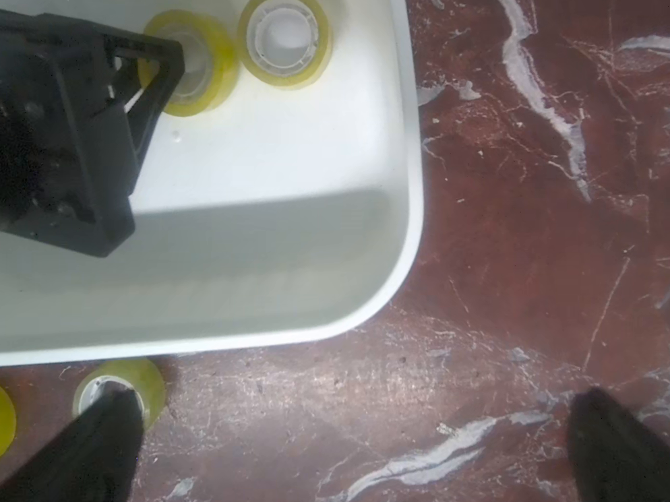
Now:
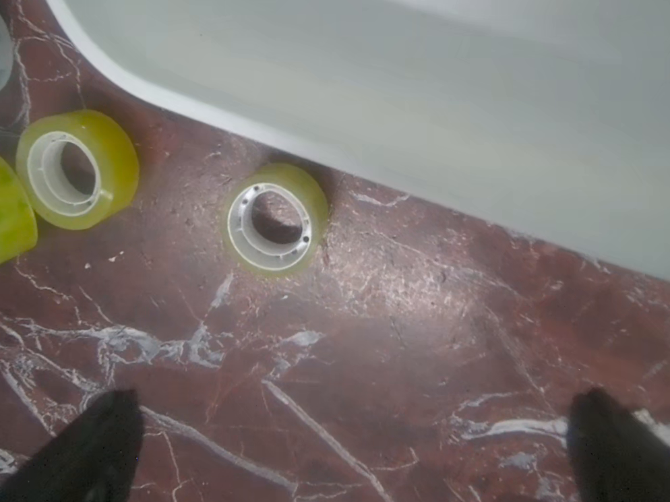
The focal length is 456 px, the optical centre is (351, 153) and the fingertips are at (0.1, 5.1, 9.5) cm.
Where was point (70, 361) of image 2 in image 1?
out of view
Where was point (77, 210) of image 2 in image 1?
out of view
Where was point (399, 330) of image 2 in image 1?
[248, 446]
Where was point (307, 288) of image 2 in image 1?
[169, 444]
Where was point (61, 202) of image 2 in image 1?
out of view
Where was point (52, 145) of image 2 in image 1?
out of view
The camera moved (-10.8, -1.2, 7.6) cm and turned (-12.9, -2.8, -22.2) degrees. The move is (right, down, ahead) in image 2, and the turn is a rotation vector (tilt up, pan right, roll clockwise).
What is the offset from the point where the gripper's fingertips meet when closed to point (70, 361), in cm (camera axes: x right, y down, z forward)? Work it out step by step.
In image 1: out of view, so can't triangulate
Estimated depth: about 24.4 cm
Right of the camera: about -15.0 cm
Down from the camera: about 10.4 cm
From the fingertips = (right, down, depth) - fingertips = (-15.0, 10.4, 24.4) - (0.1, 5.1, 9.5) = (-15.1, 5.3, 14.9) cm
Between the fingers? no
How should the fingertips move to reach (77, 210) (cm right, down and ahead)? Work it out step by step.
In image 1: out of view, so can't triangulate
Estimated depth: about 20.3 cm
Right of the camera = (x - centre x) * depth / focal length = (77 - 351) * 20.3 / 456 = -12.2 cm
Down from the camera = (y - centre y) * depth / focal length = (210 - 153) * 20.3 / 456 = 2.5 cm
From the fingertips = (right, down, depth) - fingertips = (-12.2, 2.5, 20.3) - (0.1, 5.1, 9.5) = (-12.3, -2.6, 10.8) cm
Between the fingers? no
